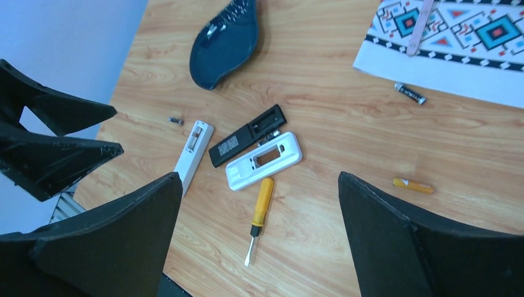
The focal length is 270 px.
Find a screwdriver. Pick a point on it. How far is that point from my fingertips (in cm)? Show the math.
Where the fingertips would meet: at (248, 179), depth ≈ 14.9 cm
Screwdriver: at (266, 188), depth ≈ 40.2 cm
Forward = object depth − fingertip depth = 40.2 − 14.9 = 25.3 cm
Right of the fingertips ≈ 1.7 cm
Down from the fingertips ≈ 4.4 cm
Distance = √(forward² + right² + down²) = √(25.3² + 1.7² + 4.4²) = 25.7 cm
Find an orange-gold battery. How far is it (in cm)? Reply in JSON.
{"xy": [401, 182], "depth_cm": 31.5}
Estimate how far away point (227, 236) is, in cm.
43.3
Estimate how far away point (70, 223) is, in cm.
7.9
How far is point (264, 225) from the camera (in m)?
0.403
